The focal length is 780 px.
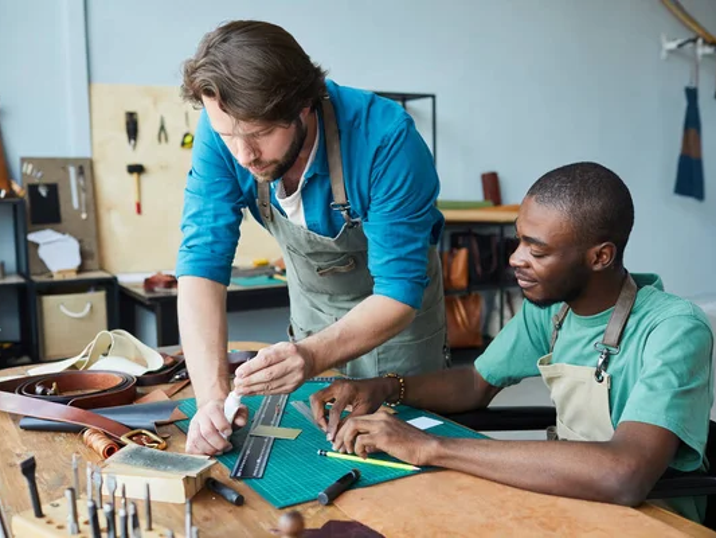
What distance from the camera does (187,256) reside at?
6.27 feet

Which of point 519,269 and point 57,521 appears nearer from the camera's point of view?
point 57,521

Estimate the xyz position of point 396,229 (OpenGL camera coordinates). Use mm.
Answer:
(89, 91, -1780)

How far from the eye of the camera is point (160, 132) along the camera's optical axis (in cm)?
465

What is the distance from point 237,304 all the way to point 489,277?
6.58 feet

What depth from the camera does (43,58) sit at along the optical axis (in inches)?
170

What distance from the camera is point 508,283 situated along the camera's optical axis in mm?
5488

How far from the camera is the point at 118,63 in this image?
4496mm

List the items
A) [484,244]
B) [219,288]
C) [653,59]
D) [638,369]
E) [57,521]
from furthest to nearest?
[653,59] → [484,244] → [219,288] → [638,369] → [57,521]

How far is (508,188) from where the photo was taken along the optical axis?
611cm

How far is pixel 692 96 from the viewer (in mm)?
7254

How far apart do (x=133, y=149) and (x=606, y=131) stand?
161 inches

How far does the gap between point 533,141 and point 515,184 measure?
396 millimetres

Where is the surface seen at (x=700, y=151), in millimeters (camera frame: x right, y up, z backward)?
(3247, 1114, -7355)

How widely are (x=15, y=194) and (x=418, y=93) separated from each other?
272 centimetres

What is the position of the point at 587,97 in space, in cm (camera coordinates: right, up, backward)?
(193, 144, -653)

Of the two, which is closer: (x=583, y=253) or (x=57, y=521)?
(x=57, y=521)

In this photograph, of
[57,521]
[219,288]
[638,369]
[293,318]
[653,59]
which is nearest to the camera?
[57,521]

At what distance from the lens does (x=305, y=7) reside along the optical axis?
504cm

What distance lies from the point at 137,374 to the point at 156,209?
2.83 metres

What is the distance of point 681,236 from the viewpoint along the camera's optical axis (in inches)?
292

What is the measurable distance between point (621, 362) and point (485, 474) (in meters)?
0.42

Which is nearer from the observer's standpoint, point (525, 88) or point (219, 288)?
point (219, 288)
